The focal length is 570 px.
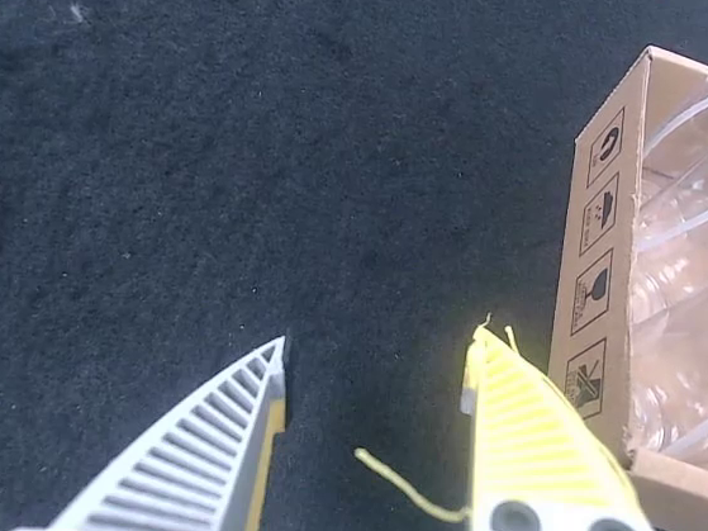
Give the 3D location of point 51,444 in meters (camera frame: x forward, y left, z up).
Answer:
(0.165, 0.086, -0.051)

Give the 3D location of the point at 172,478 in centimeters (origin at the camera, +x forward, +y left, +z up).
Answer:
(8.8, 2.7, -3.2)

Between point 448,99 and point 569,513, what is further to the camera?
point 448,99

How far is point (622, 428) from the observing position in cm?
14.0

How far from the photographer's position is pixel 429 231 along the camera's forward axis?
8.59 inches

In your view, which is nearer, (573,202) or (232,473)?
(232,473)

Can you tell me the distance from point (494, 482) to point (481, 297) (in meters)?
0.124

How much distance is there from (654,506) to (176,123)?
7.79 inches

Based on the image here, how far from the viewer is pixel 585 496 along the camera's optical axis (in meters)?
0.085

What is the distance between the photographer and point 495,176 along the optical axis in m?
0.235

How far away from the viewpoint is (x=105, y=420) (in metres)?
0.170

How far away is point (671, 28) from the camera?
29.9cm

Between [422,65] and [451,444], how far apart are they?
0.534 ft

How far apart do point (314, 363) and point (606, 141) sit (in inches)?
5.26

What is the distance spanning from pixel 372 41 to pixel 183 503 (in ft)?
0.729

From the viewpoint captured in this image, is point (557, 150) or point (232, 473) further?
point (557, 150)

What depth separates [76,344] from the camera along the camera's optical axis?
0.178m

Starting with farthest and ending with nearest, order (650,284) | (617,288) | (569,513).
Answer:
(650,284)
(617,288)
(569,513)

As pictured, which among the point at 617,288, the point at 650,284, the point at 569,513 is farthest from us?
the point at 650,284

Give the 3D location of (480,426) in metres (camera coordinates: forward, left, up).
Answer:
(0.105, -0.023, -0.029)

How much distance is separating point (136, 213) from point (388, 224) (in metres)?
0.090

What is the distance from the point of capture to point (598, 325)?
0.559 feet

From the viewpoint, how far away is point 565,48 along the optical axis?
0.277 m
